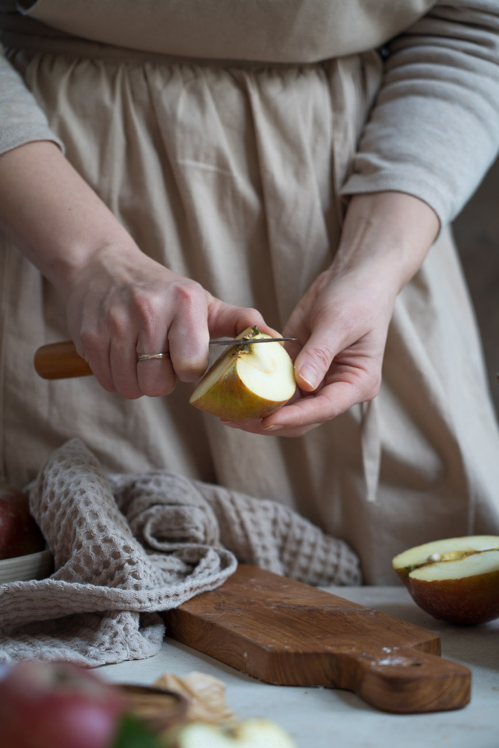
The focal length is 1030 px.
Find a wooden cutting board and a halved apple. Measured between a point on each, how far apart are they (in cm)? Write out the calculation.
Wooden cutting board: at (320, 642), depth ≈ 62.9 cm
Halved apple: at (247, 381), depth ≈ 68.0 cm
Gap in the image plane ≈ 16.6 cm
Depth gap = 68.0 − 62.9 = 5.1 cm
Total distance = √(gap in the image plane² + depth gap²) = √(16.6² + 5.1²) = 17.4 cm
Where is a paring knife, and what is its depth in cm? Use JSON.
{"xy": [79, 366], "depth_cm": 74.5}
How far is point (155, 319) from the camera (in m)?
0.687
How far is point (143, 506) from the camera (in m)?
0.781
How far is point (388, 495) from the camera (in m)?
0.875
